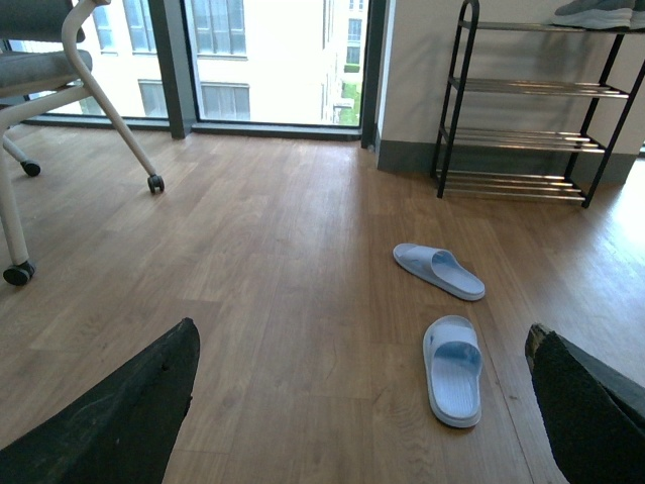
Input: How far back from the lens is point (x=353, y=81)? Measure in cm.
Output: About 197 centimeters from the camera.
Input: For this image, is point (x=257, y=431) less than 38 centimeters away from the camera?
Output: No.
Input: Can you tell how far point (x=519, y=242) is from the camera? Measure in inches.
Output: 43 inches from the camera.
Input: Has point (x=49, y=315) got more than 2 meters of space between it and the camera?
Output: No.
